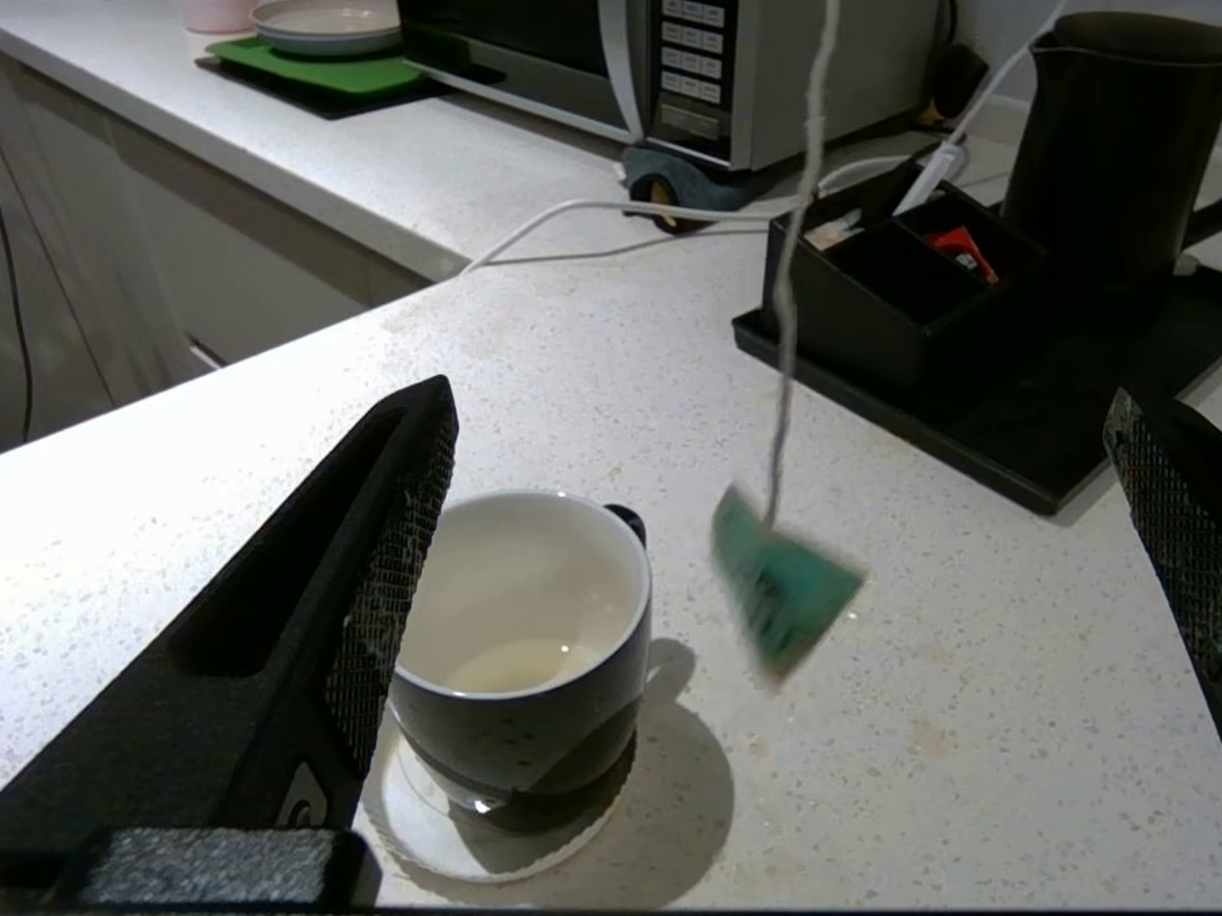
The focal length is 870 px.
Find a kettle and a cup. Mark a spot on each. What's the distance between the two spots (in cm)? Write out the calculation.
Kettle: pixel (1140, 73), depth: about 52.1 cm
Cup: pixel (527, 632), depth: about 29.7 cm
Difference in the image plane: about 43.6 cm
Depth difference = 52.1 - 29.7 = 22.4 cm
Straight-line distance = sqrt(difference in the image plane^2 + depth difference^2) = sqrt(43.6^2 + 22.4^2) = 49.0 cm
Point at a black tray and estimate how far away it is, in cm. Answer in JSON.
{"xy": [1019, 436], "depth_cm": 49.2}
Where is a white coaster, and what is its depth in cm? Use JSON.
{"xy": [485, 855], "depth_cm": 29.8}
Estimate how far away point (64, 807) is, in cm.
6.4
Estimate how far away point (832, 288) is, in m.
0.501
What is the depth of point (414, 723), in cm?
26.2
